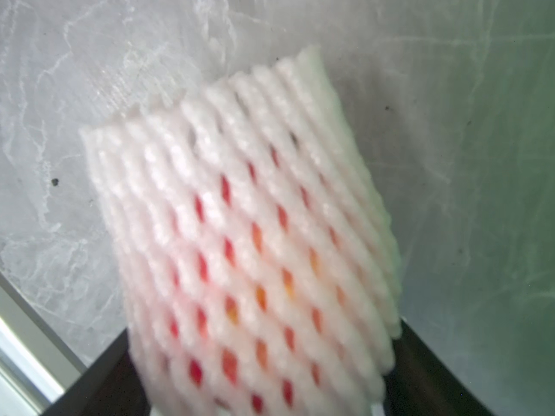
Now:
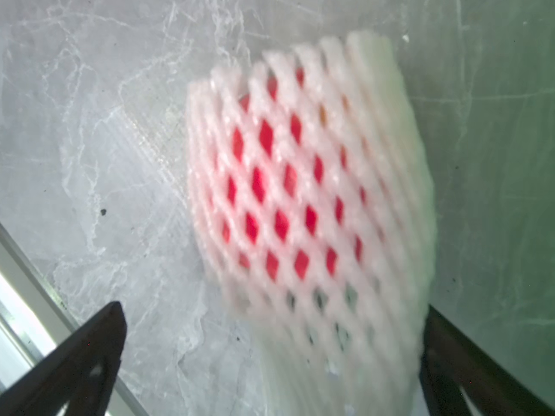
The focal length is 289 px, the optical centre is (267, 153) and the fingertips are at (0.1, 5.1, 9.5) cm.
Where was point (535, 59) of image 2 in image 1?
out of view
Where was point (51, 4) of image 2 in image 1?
out of view
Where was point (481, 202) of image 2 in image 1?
[496, 162]
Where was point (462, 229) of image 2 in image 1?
[472, 194]
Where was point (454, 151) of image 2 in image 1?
[467, 103]
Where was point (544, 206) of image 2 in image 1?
out of view
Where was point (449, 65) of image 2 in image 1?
out of view
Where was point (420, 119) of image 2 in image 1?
[429, 65]
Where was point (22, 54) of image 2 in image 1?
out of view
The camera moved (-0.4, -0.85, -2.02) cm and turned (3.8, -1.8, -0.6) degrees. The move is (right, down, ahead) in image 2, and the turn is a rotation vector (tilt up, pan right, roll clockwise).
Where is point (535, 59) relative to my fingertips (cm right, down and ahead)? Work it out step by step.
Same point in image 1: out of view, so can't triangulate
Depth by eye: about 12.0 cm
Right of the camera: about 11.2 cm
Down from the camera: about -3.7 cm
From the fingertips = (right, down, depth) - fingertips = (11.2, -3.7, 12.0) - (0.1, 5.1, 9.5) = (11.1, -8.8, 2.5) cm
Between the fingers? no
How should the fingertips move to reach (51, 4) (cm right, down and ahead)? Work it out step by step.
Same point in image 1: out of view, so can't triangulate
Depth by eye: about 13.5 cm
Right of the camera: about -10.1 cm
Down from the camera: about -6.5 cm
From the fingertips = (right, down, depth) - fingertips = (-10.1, -6.5, 13.5) - (0.1, 5.1, 9.5) = (-10.2, -11.6, 4.0) cm
Between the fingers? no
